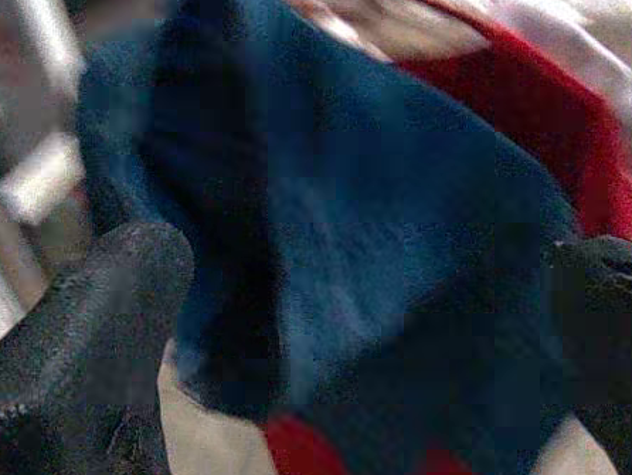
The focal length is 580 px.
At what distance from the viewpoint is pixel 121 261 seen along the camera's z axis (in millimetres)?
81

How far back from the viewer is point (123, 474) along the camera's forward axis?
0.082m

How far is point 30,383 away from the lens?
0.061m

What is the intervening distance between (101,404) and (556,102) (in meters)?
0.316

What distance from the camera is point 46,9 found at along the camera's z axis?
860 millimetres

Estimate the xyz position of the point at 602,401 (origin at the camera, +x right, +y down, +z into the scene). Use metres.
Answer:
(0.041, 0.024, 0.085)

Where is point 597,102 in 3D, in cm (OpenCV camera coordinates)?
(15.6, -7.4, 31.6)

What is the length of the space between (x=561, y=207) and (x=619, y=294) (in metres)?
0.224

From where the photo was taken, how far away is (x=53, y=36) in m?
0.882

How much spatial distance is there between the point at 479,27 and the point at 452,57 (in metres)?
0.022

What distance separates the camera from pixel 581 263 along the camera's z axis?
0.090m

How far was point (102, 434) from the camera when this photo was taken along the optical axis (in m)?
0.073

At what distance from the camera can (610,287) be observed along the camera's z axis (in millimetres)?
84

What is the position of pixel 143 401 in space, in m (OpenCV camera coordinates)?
(-0.025, 0.024, 0.087)

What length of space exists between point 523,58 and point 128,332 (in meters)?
0.301

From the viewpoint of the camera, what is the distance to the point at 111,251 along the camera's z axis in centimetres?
8.3

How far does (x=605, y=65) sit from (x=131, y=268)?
0.391 meters
